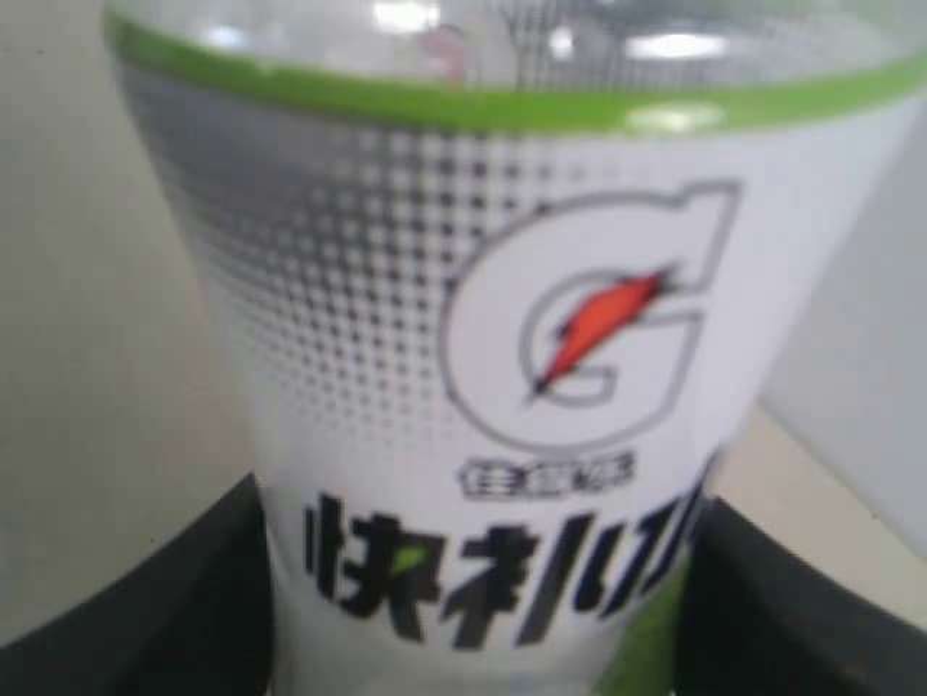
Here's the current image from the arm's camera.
Operator: How much higher or lower than the tool line is the bottle at x=510, y=242, as seen by the wrist camera?
Robot: 0.060m up.
